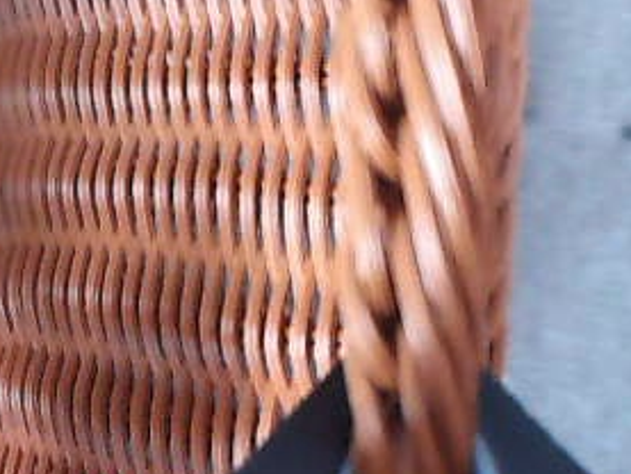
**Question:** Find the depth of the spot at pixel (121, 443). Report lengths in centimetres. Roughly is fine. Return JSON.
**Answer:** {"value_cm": 22}

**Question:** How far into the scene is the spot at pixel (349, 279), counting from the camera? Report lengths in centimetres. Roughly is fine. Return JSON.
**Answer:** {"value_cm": 10}

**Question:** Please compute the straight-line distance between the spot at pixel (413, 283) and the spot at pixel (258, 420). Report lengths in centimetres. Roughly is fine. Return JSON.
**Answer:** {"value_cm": 10}

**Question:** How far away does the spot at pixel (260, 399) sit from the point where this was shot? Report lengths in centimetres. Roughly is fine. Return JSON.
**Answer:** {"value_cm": 19}

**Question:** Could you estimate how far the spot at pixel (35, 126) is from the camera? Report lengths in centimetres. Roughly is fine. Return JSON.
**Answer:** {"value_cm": 24}

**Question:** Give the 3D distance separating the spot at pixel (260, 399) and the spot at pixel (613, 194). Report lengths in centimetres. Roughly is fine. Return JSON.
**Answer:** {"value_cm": 9}

